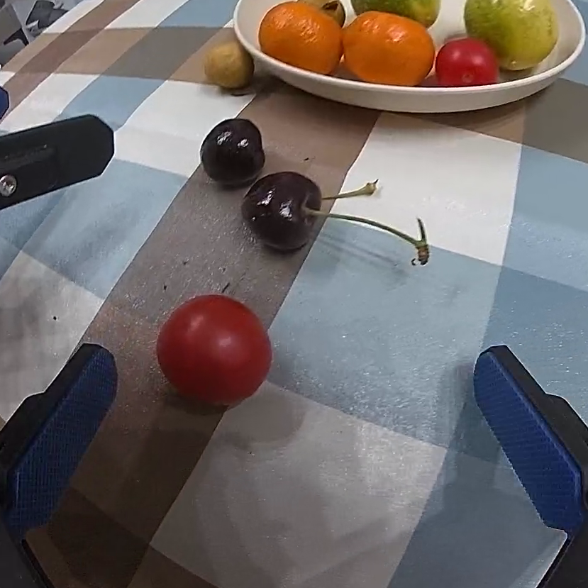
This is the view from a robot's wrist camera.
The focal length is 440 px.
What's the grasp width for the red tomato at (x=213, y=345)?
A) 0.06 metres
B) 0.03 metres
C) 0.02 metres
B)
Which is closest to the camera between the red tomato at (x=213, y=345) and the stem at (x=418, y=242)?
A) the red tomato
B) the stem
A)
